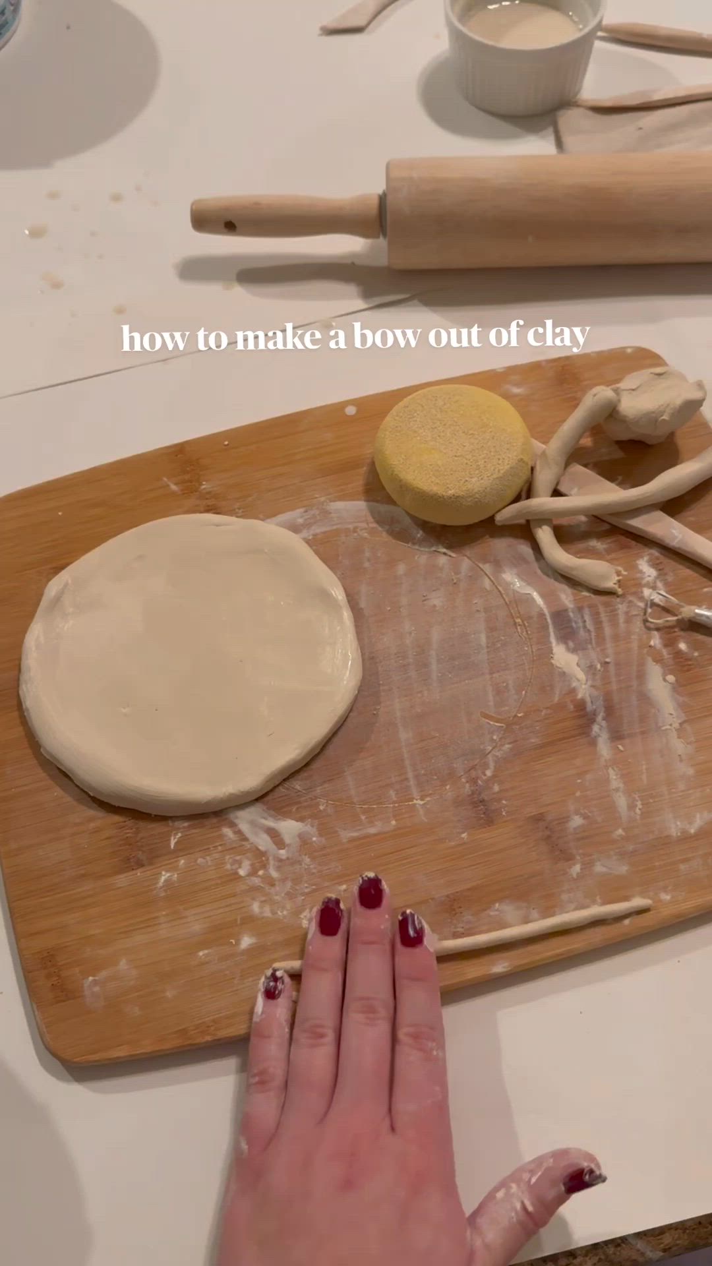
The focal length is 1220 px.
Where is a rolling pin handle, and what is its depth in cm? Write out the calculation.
Position in the image: (289, 217)
Opposite edges: (190, 217), (380, 217)
Size in pixels = 380 − 190 = 190 px
Actual size ≈ 9.8 cm
Distance = focal length × actual size ÷ size in pixels = 1220 × 9.8 ÷ 190 = 62.9 cm
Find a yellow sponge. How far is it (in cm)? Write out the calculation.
Position in the image: (453, 453)
Opposite edges: (374, 453), (531, 455)
Size in pixels = √((531 − 374)² + (455 − 453)²) = 157 px
Actual size ≈ 7.2 cm
Distance = focal length × actual size ÷ size in pixels = 1220 × 7.2 ÷ 157 = 55.9 cm
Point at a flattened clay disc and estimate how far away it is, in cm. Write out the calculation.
Position in the image: (190, 664)
Opposite edges: (26, 712), (350, 616)
Size in pixels = √((350 − 26)² + (712 − 616)²) = 338 px
Actual size ≈ 14.7 cm
Distance = focal length × actual size ÷ size in pixels = 1220 × 14.7 ÷ 338 = 53.1 cm
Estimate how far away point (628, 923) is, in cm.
49.4
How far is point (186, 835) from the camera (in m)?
0.51
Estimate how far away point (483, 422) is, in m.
0.56
